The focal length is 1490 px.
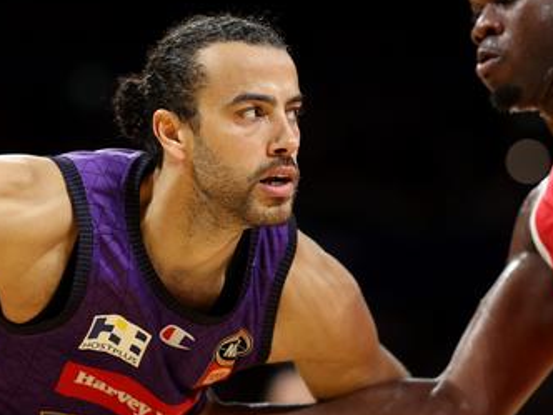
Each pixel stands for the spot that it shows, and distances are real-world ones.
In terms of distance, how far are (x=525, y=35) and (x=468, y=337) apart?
0.94 m

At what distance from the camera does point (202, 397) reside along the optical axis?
4366 mm

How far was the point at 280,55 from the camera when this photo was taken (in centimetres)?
415

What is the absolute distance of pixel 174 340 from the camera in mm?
4021

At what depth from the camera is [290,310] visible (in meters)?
4.21

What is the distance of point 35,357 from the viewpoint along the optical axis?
12.9ft

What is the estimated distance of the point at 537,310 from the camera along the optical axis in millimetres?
4487

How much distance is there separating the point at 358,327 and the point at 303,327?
175 mm

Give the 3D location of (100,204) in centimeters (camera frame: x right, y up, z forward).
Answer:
(-47, 1, 402)

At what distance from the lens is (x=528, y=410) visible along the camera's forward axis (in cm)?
1548

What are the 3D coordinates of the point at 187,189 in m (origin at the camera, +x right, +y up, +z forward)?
(-0.24, 0.05, 4.09)

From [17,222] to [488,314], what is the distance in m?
1.52

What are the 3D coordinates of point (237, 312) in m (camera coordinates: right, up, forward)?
(-0.11, -0.29, 4.09)

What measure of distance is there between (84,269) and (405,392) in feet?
3.57

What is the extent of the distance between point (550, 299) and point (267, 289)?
911mm

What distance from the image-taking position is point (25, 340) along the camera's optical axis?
3926mm

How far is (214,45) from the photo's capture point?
4185 millimetres

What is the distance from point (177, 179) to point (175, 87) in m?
0.29
